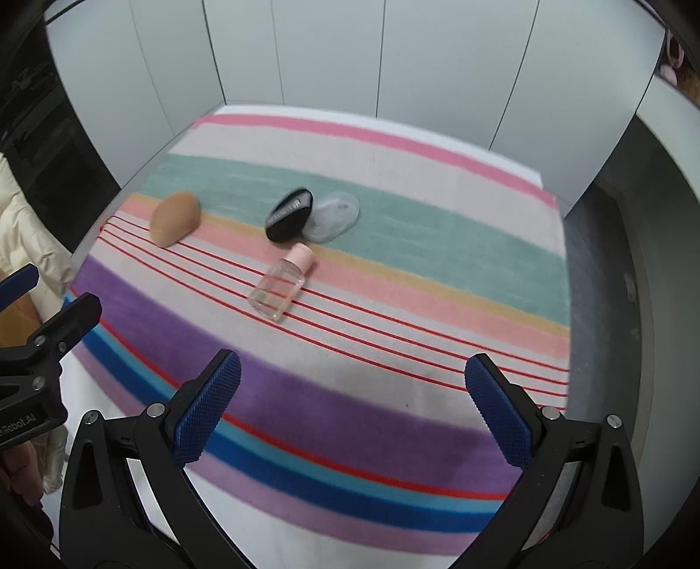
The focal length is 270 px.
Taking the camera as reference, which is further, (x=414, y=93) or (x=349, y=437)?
(x=414, y=93)

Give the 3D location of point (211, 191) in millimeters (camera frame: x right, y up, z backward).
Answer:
(-160, 97, -270)

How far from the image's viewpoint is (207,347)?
0.618ft

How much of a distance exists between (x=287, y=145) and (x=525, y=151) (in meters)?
0.913

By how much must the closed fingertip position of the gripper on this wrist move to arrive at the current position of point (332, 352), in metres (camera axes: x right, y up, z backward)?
(-0.014, -0.019, -0.062)

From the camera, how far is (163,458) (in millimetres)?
43

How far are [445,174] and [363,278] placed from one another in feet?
0.552

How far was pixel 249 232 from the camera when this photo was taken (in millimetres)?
241

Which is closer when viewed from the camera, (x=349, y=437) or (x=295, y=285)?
(x=349, y=437)

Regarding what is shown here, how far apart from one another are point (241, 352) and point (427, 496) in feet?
0.582

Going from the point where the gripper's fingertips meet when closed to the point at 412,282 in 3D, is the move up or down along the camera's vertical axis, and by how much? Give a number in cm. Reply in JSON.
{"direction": "up", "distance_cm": 3.1}

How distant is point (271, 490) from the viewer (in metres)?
0.139

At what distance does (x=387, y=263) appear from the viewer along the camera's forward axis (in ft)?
0.744

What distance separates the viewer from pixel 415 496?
0.452ft

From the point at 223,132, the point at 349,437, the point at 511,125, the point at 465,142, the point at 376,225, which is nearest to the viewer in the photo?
the point at 349,437

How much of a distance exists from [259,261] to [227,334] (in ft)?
0.228

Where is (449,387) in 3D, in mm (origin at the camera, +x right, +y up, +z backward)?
(74, -83, -178)

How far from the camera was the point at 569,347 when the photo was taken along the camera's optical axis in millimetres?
187

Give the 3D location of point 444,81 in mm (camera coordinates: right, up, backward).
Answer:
(324, 669, -708)

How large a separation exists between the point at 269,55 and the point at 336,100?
39.3 cm

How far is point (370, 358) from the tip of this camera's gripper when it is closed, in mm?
66

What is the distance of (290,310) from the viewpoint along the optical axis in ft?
0.673

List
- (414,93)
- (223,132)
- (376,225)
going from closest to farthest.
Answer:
(376,225) → (223,132) → (414,93)

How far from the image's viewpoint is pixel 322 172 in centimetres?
28.0

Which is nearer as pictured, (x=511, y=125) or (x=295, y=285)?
(x=295, y=285)

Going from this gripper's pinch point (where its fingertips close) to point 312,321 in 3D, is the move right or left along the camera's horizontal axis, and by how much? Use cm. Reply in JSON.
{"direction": "left", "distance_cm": 3.0}

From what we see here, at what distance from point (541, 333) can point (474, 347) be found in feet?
0.249
